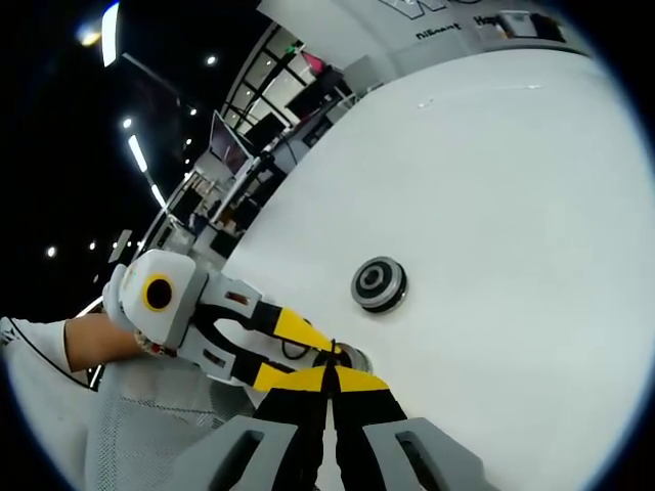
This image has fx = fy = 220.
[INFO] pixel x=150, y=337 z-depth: 4.5 in
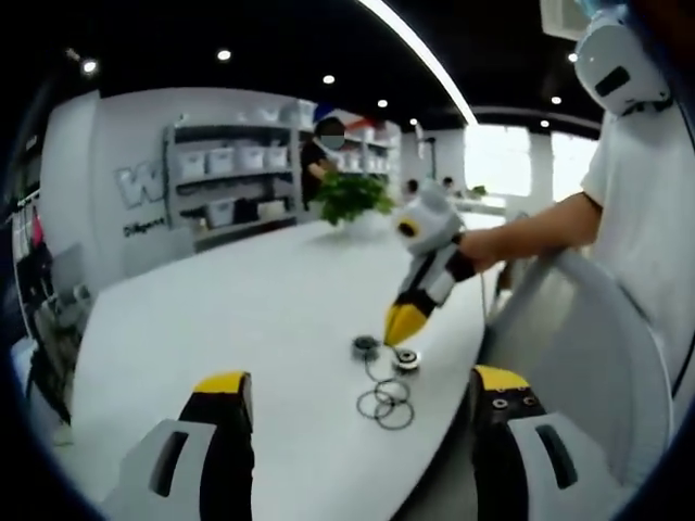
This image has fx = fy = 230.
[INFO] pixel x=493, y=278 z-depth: 21.9 in
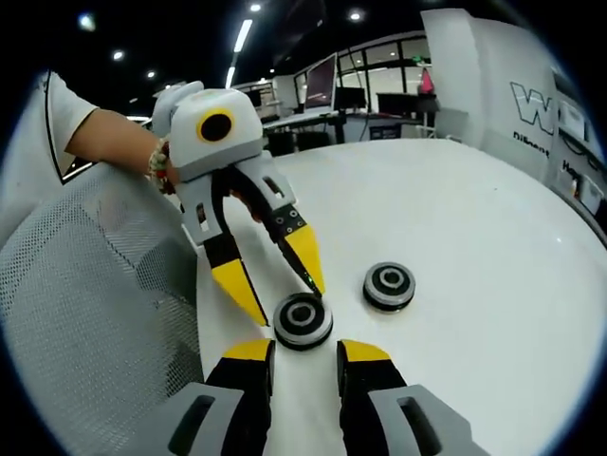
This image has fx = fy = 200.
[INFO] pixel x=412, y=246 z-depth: 7.8 in
